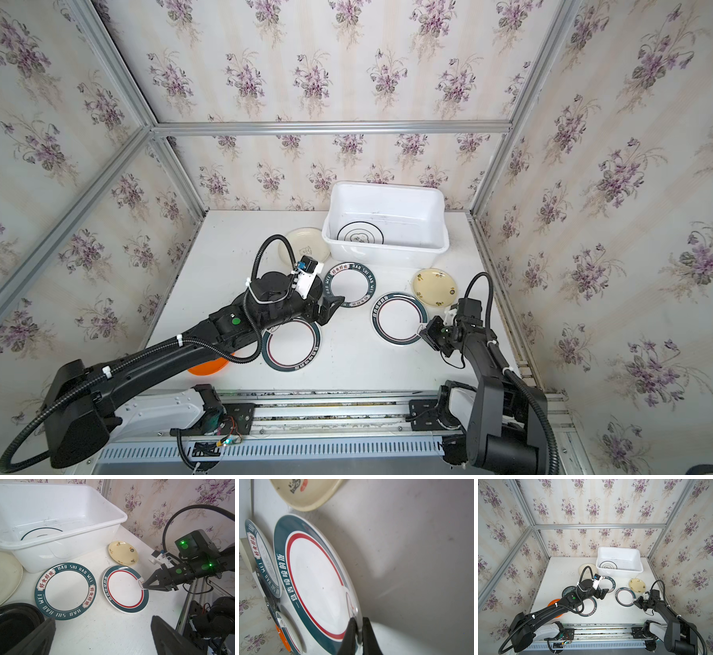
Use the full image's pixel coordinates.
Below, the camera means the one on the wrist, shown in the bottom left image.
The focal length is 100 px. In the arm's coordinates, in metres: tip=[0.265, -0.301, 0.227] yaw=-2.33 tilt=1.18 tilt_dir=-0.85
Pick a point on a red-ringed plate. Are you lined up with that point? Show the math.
Red-ringed plate: at (125, 588)
Spot straight below the gripper: (86, 644)
Error right in the picture ≈ 0.131 m
Error up in the picture ≈ 0.159 m
Picture right, in the arm's axes = (cos(yaw), sin(yaw)) = (cos(-2.33), sin(-2.33)) = (-0.688, -0.725)
Picture up, in the arm's axes = (-sin(yaw), cos(yaw)) = (0.725, -0.688)
Move = error right × picture right + error up × picture up = 0.131 × (-0.688, -0.725) + 0.159 × (0.725, -0.688) = (0.025, -0.204) m
Goal = tip + move = (0.265, -0.301) + (0.025, -0.204) = (0.290, -0.505) m
Length of the move = √(0.025² + (-0.204)²) = 0.206 m
Lined up (within 0.02 m)? 0.206 ≥ 0.02, so no
